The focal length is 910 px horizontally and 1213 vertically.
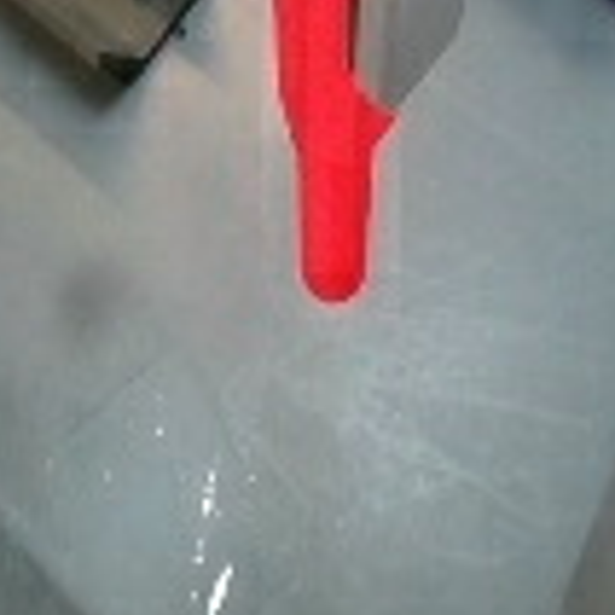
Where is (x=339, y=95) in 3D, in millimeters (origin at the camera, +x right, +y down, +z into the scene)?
(5, -26, 145)

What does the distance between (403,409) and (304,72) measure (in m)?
0.275

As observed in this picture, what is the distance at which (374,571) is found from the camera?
38.4 centimetres

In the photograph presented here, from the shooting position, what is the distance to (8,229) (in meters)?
0.434

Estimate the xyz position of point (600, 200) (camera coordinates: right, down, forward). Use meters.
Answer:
(0.144, -0.040, 0.445)

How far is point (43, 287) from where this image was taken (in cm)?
42.4

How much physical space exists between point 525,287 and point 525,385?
3.7 cm

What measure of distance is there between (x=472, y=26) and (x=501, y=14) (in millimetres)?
17

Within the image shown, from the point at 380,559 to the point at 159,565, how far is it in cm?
9.1

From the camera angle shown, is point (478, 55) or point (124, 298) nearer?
point (124, 298)

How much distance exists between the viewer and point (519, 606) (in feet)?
1.249

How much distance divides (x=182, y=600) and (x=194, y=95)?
190mm

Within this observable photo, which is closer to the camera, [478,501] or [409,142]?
[478,501]

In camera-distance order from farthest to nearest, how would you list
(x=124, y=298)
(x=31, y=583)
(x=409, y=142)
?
1. (x=409, y=142)
2. (x=124, y=298)
3. (x=31, y=583)

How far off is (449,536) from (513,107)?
0.565 ft

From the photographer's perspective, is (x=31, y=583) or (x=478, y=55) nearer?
(x=31, y=583)

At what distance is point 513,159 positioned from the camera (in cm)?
45.2

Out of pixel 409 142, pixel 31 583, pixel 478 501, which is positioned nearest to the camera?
pixel 31 583

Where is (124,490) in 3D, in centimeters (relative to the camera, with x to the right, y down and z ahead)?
(-7.8, 5.8, 39.3)

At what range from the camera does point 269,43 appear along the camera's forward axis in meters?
0.475

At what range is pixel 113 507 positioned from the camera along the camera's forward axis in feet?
1.281

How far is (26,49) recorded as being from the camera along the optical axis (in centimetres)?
47.0

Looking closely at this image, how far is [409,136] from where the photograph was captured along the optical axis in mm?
455
